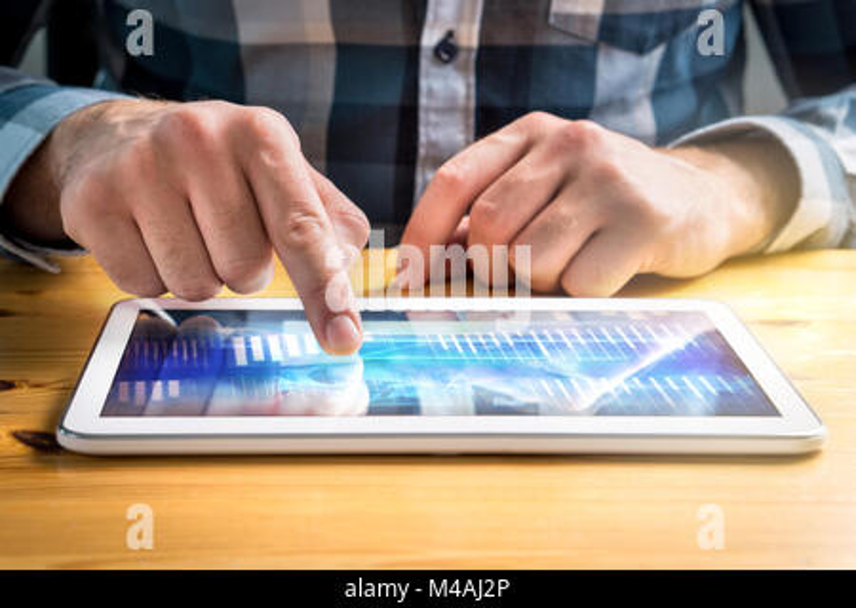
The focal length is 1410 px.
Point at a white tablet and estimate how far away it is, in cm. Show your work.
Position in the image: (436, 379)
Edges: (82, 379), (790, 384)
Apparent size = √((790 − 82)² + (384 − 379)²) = 708 px
Physical size ≈ 23.5 cm
Distance from the camera = focal length × physical size / apparent size = 1410 × 23.5 / 708 = 46.8 cm
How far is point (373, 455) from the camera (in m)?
0.44
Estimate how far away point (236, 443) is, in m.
0.43
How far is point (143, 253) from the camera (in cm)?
52.5
